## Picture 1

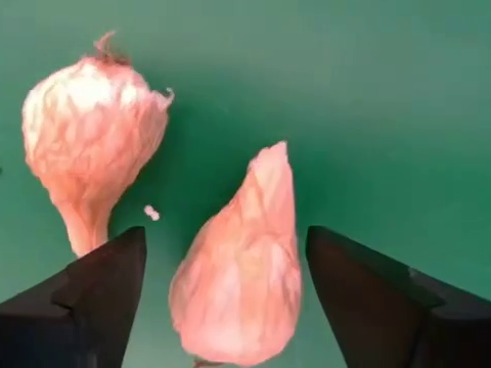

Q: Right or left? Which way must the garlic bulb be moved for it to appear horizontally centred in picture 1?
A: right
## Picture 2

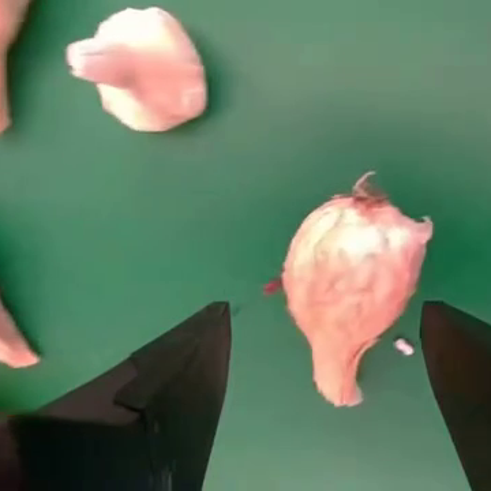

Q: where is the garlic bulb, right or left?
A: right
